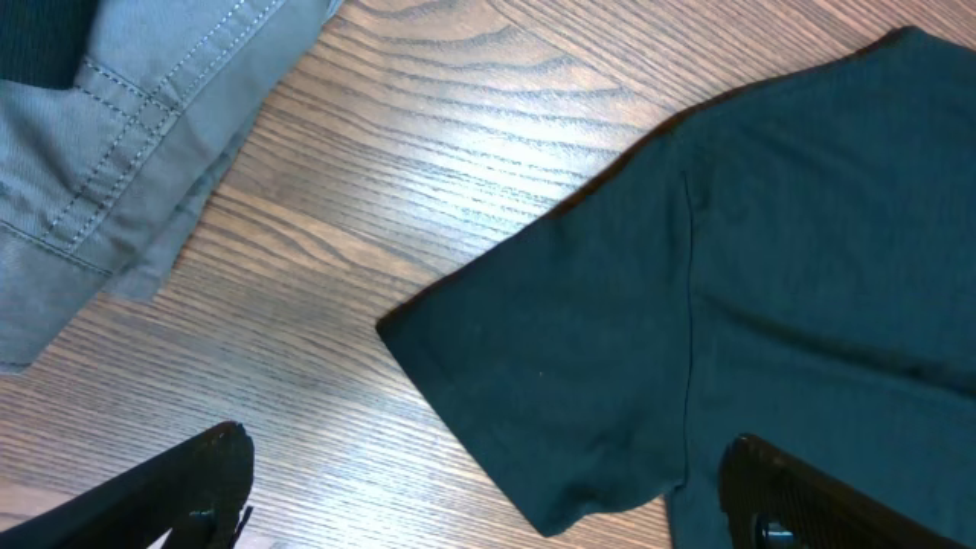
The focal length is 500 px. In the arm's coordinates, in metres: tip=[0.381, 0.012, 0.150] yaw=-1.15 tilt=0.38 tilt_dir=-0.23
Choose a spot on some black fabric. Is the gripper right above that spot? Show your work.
Black fabric: at (55, 43)
Going straight down, the gripper lands at: (413, 295)
Gap right in the picture ≈ -0.106 m
Gap up in the picture ≈ 0.090 m
Picture right, in the arm's axes = (cos(yaw), sin(yaw)) = (cos(-1.15), sin(-1.15)) = (0.408, -0.913)
Picture up, in the arm's axes = (-sin(yaw), cos(yaw)) = (0.913, 0.408)
Move = gap right · picture right + gap up · picture up = -0.106 · (0.408, -0.913) + 0.090 · (0.913, 0.408) = (0.039, 0.133) m
Target = tip + move = (0.381, 0.012) + (0.039, 0.133) = (0.420, 0.145) m
Length of the move = √(0.039² + 0.133²) = 0.139 m
Lined up (within 0.02 m)? 0.139 ≥ 0.02, so no
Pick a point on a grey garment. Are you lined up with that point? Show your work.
Grey garment: at (119, 145)
Going straight down, the gripper lands at: (413, 295)
Gap right in the picture ≈ -0.099 m
Gap up in the picture ≈ 0.064 m
Picture right, in the arm's axes = (cos(yaw), sin(yaw)) = (cos(-1.15), sin(-1.15)) = (0.408, -0.913)
Picture up, in the arm's axes = (-sin(yaw), cos(yaw)) = (0.913, 0.408)
Move = gap right · picture right + gap up · picture up = -0.099 · (0.408, -0.913) + 0.064 · (0.913, 0.408) = (0.018, 0.116) m
Target = tip + move = (0.381, 0.012) + (0.018, 0.116) = (0.399, 0.128) m
Length of the move = √(0.018² + 0.116²) = 0.117 m
Lined up (within 0.02 m)? 0.117 ≥ 0.02, so no
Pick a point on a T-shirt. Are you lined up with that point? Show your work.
T-shirt: at (729, 302)
Going straight down, the gripper lands at: (413, 295)
Gap right in the picture ≈ 0.184 m
Gap up in the picture ≈ -0.011 m
Picture right, in the arm's axes = (cos(yaw), sin(yaw)) = (cos(-1.15), sin(-1.15)) = (0.408, -0.913)
Picture up, in the arm's axes = (-sin(yaw), cos(yaw)) = (0.913, 0.408)
Move = gap right · picture right + gap up · picture up = 0.184 · (0.408, -0.913) + (-0.011) · (0.913, 0.408) = (0.065, -0.172) m
Target = tip + move = (0.381, 0.012) + (0.065, -0.172) = (0.446, -0.160) m
Length of the move = √(0.065² + (-0.172)²) = 0.184 m
Lined up (within 0.02 m)? 0.184 ≥ 0.02, so no
